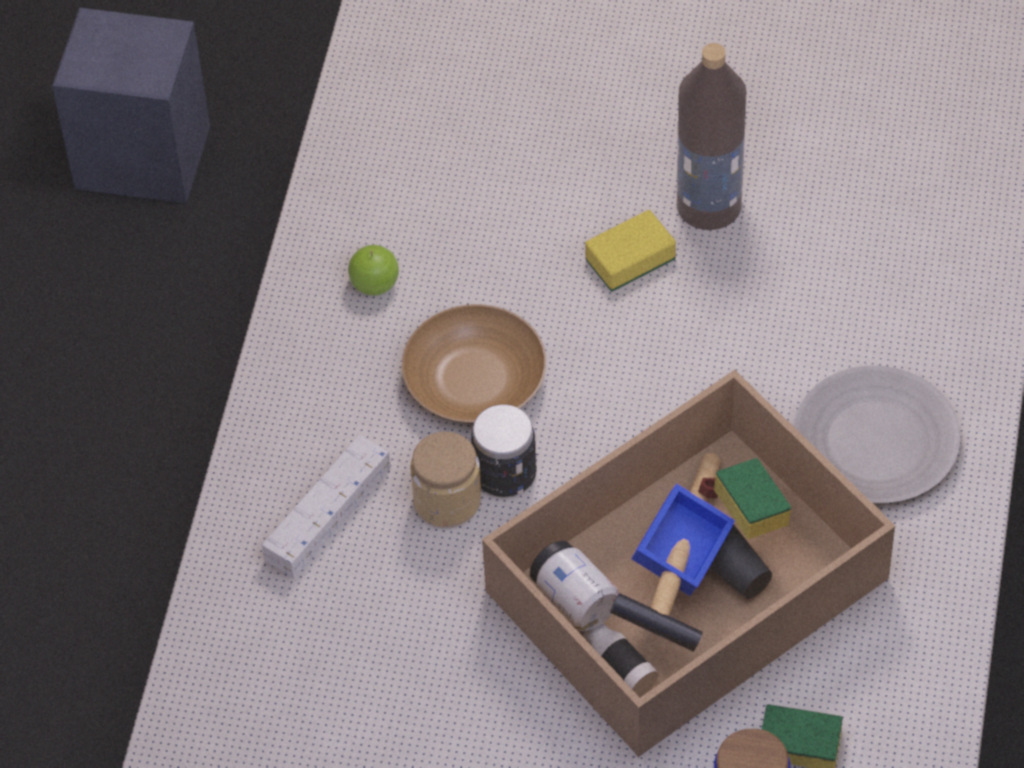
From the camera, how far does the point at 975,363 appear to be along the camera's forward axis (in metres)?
4.306

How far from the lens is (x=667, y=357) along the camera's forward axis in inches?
170.29

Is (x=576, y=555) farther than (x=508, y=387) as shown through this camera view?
No

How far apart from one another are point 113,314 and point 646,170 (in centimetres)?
118.5

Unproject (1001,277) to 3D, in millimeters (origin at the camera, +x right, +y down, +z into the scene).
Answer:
(644, -140, 4385)

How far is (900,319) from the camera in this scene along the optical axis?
4.350m

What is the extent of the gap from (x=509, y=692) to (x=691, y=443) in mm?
410

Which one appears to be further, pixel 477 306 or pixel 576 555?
pixel 477 306

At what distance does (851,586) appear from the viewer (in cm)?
406.0

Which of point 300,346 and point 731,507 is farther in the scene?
point 300,346

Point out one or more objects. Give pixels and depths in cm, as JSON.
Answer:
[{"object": "sponge", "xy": [752, 498], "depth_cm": 404.8}, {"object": "cup", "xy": [741, 565], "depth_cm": 406.8}]

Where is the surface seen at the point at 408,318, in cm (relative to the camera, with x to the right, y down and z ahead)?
(-13.6, -8.6, 437.4)

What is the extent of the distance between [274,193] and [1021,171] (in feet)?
4.799

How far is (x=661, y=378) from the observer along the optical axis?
169.55 inches

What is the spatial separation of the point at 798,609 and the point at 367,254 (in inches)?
30.65

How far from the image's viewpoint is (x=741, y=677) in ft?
13.212

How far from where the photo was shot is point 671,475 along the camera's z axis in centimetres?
421.5

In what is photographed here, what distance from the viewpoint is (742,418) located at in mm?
4204
